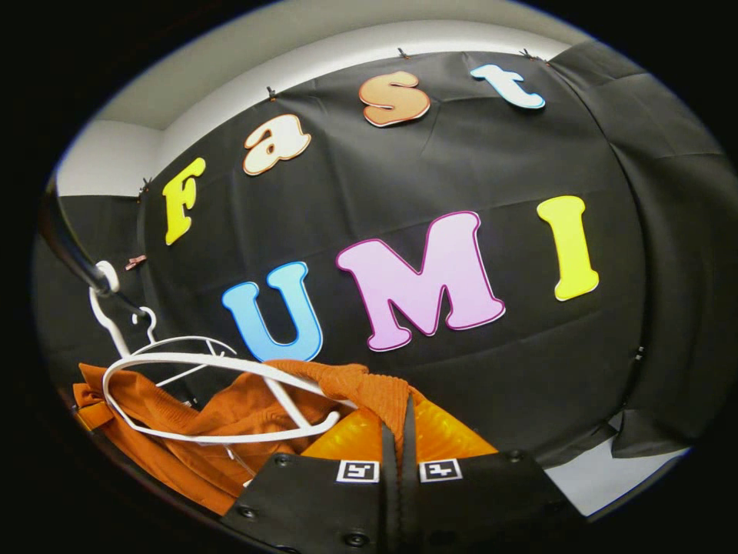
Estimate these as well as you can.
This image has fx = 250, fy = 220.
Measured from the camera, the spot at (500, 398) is fifty-two centimetres away.
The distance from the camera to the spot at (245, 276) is sixty-seven centimetres.
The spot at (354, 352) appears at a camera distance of sixty centimetres.
